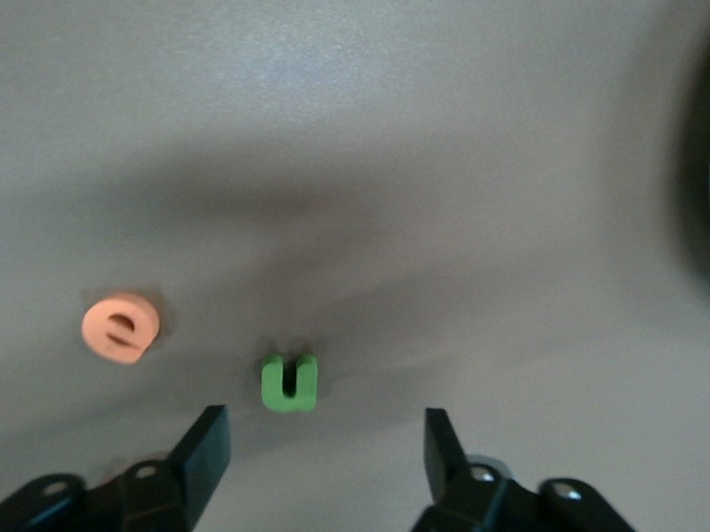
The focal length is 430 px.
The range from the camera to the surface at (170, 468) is 11 cm.
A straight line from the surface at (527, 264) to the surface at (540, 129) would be 6 cm long.
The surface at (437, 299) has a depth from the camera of 19 cm.
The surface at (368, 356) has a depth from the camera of 19 cm.
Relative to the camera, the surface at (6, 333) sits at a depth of 16 cm.
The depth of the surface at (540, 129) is 17 cm.
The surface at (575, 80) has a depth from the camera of 16 cm.
